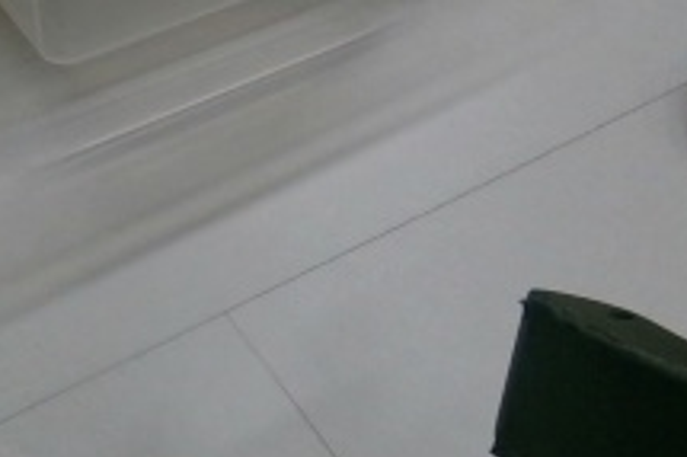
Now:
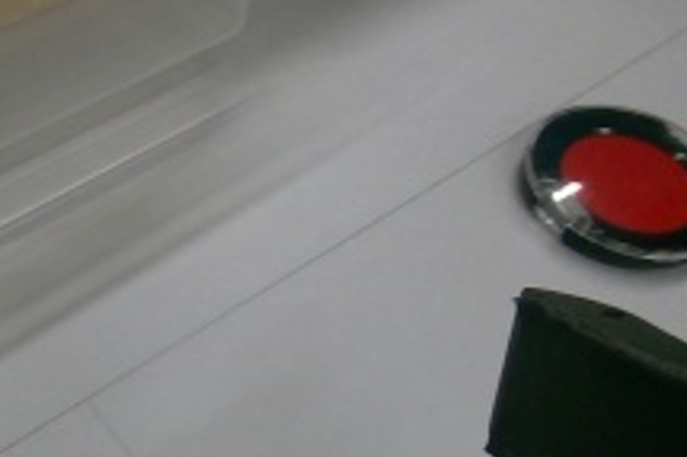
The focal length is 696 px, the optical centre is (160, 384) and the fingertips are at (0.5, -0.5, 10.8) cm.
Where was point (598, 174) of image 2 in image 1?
out of view
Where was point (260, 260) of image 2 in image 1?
[413, 186]
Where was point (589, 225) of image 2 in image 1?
out of view
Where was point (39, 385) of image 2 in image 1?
[173, 293]
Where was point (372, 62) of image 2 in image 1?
out of view
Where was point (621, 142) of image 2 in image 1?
out of view
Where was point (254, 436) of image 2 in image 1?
[408, 365]
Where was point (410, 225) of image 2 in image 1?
[579, 163]
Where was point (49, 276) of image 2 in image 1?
[184, 184]
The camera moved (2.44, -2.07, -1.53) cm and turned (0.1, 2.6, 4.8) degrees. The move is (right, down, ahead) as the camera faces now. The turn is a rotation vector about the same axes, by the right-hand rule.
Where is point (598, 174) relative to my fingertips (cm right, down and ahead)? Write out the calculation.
In image 1: out of view, so can't triangulate
Estimated depth ≈ 20.9 cm
Right of the camera ≈ 13.3 cm
Down from the camera ≈ -6.4 cm
From the fingertips = (right, down, depth) − fingertips = (13.3, -6.4, 20.9) − (0.5, -0.5, 10.8) = (12.8, -5.9, 10.1) cm
Between the fingers? no
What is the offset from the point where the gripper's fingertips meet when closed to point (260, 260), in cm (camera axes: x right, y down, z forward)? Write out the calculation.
In image 1: (413, 186)
Lens distortion: small
With the camera's turn undone = (413, 186) rotated by (-0.1, -2.6, -4.8) degrees = (361, 171)
Disparity in x = 361 − 260 = 101 px
Pixels from centre = 361 − 160 = 201 px
Depth = (focal length × move right − pixels from centre × move ahead) / disparity = (696 × 2.44 − 201 × (-1.53)) / 101 = (1698.24 − (-307.53)) / 101 = 2005.77 / 101 = 19.9 cm
Right of the camera = (x − centre x) × depth / focal length = (260 − 160) × 19.9 / 696 = 2.9 cm
Down from the camera = (y − centre y) × depth / focal length = (260 − 384) × 19.9 / 696 = -3.5 cm
From the fingertips = (right, down, depth) − fingertips = (2.9, -3.5, 19.9) − (0.5, -0.5, 10.8) = (2.4, -3.0, 9.1) cm
Between the fingers? no
